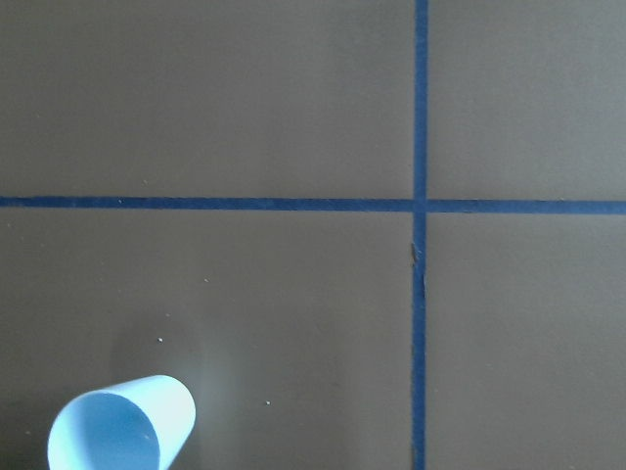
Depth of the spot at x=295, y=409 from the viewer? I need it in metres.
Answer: The spot at x=295, y=409 sits about 0.353 metres away.
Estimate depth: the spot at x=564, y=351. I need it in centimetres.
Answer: The camera is 33.2 centimetres from the spot at x=564, y=351.
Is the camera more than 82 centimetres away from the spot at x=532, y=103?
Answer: nope
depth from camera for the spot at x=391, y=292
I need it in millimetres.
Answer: About 349 millimetres.
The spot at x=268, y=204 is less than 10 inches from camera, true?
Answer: nope
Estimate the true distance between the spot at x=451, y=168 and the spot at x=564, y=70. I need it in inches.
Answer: Around 4.4 inches, point to point.
